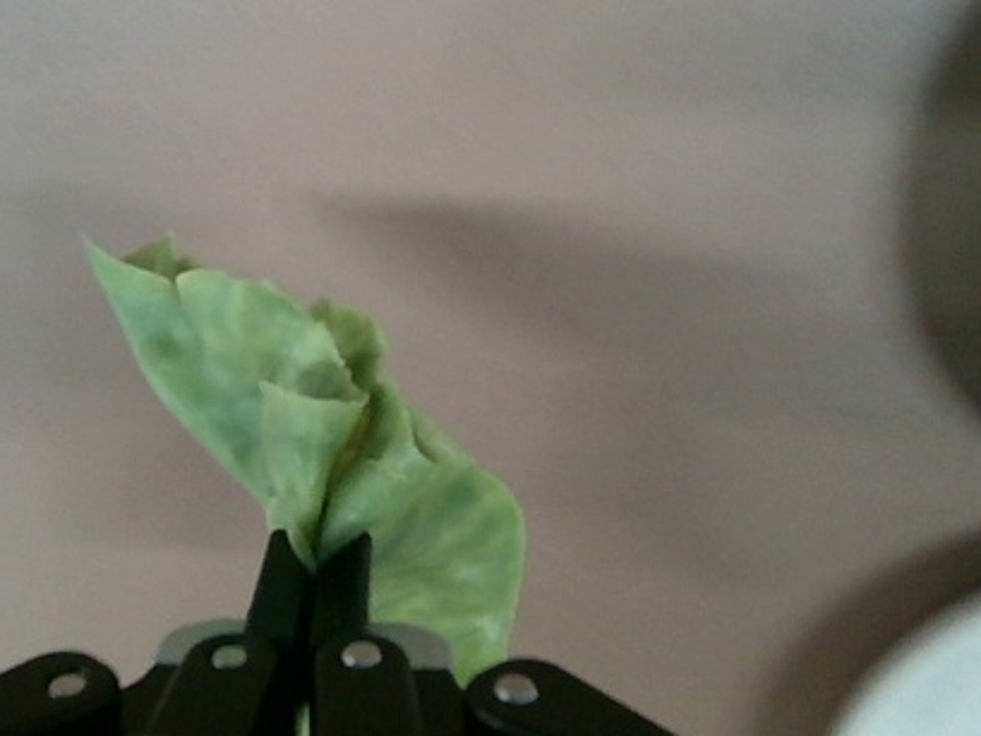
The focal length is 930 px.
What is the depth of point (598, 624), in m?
0.307
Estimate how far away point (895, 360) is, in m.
0.269
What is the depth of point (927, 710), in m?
0.297
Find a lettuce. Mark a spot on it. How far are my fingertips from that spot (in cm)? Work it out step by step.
Where the fingertips would meet: pixel (318, 613), depth ≈ 16.4 cm
Lettuce: pixel (320, 435), depth ≈ 15.5 cm
Forward = object depth - fingertip depth = 15.5 - 16.4 = -0.9 cm
Right of the fingertips ≈ 0.1 cm
Down from the fingertips ≈ -3.3 cm
Straight-line distance = √(forward² + right² + down²) = √((-0.9)² + 0.1² + (-3.3)²) = 3.4 cm
